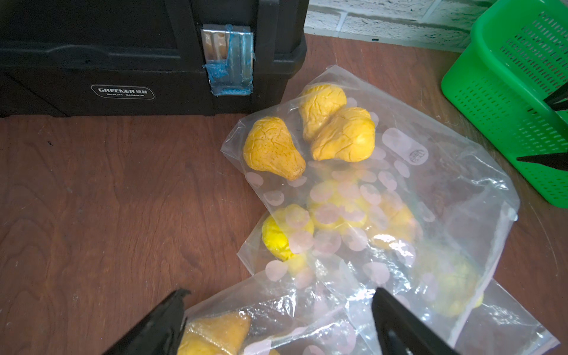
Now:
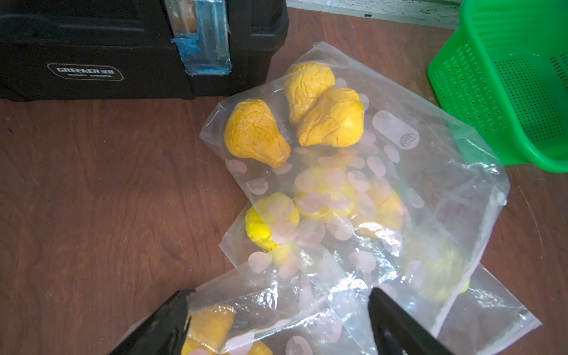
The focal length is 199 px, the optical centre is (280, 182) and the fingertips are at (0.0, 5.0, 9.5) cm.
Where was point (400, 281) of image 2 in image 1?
[415, 292]
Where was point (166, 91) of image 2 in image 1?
[190, 109]
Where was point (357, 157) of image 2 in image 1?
[369, 171]
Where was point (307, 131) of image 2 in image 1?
[321, 146]
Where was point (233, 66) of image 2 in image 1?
[254, 87]
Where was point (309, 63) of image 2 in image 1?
[323, 85]
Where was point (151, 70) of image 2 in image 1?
[180, 91]
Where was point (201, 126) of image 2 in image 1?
[222, 141]
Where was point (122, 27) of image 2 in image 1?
[162, 55]
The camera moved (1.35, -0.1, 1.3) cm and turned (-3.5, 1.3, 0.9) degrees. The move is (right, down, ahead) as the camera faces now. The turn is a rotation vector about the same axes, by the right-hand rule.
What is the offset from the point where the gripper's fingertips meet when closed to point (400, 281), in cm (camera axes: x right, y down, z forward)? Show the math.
In image 1: (415, 292)
Lens distortion: small
Corrected for the turn = (415, 292) rotated by (3.5, -1.3, -0.9) degrees = (406, 273)
Disparity in y = 273 - 281 = -8 px, too small to triangulate
Estimated depth ≈ 21.0 cm
Right of the camera ≈ 12.8 cm
Down from the camera ≈ 9.8 cm
Offset = (right, down, depth) - fingertips = (12.8, 9.8, 21.0) - (0.0, 5.0, 9.5) = (12.8, 4.8, 11.5) cm
Between the fingers? no
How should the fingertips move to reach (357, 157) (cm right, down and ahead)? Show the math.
In image 1: (369, 171)
Lens distortion: small
Corrected for the turn = (369, 171) rotated by (3.5, -1.3, -0.9) degrees = (364, 158)
Disparity in x = 364 - 357 = 7 px, too small to triangulate
Estimated depth ≈ 24.3 cm
Right of the camera ≈ 9.5 cm
Down from the camera ≈ -2.9 cm
Offset = (right, down, depth) - fingertips = (9.5, -2.9, 24.3) - (0.0, 5.0, 9.5) = (9.5, -7.9, 14.8) cm
Between the fingers? no
